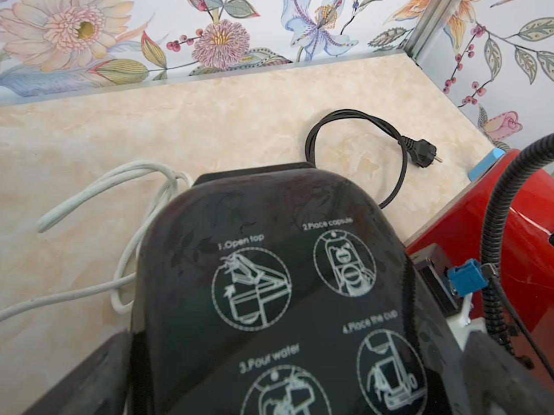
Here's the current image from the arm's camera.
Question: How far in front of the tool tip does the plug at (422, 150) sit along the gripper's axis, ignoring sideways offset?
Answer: 39.2 cm

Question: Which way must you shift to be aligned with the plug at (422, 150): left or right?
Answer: Right

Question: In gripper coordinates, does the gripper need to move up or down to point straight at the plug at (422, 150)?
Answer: Down

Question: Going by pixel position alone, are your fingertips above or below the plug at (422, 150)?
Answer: Below

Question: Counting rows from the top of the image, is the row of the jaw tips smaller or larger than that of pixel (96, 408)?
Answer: Smaller

